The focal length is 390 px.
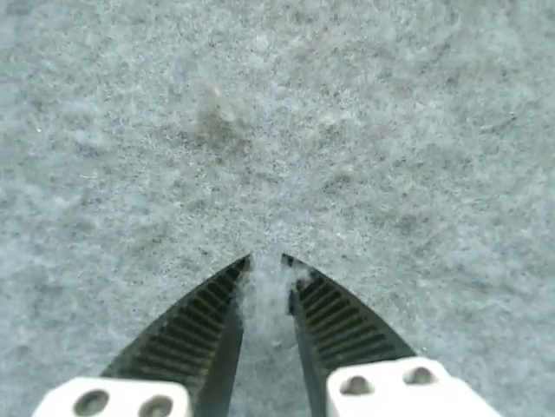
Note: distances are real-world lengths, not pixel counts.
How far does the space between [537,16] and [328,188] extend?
4.02 inches

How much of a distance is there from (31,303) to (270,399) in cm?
8.9

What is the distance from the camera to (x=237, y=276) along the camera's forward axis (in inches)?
4.78

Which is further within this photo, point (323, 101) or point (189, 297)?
point (323, 101)

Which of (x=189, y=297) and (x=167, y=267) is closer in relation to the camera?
(x=189, y=297)

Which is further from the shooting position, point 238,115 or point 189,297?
point 238,115

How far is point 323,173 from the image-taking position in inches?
5.51

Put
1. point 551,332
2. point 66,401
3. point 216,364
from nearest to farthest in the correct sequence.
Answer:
point 66,401, point 216,364, point 551,332

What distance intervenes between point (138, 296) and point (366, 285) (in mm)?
79

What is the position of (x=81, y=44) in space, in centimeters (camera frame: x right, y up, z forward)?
(-7.3, 6.1, 14.6)

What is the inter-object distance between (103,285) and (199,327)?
0.06 metres

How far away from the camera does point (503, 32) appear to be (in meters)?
0.14

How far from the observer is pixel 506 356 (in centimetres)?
13.3

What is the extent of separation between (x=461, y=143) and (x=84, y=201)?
0.447ft

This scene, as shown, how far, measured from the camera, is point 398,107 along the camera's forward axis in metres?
0.14

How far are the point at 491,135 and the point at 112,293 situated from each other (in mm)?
145

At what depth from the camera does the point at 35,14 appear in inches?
5.81

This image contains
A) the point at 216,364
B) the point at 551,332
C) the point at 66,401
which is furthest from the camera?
the point at 551,332

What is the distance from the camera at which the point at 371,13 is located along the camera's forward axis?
0.478ft

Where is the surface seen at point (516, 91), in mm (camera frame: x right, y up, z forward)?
(87, 43, 142)

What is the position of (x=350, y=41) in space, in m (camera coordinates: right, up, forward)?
(0.027, 0.062, 0.145)

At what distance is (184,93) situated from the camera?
14.3 centimetres

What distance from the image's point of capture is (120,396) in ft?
0.23
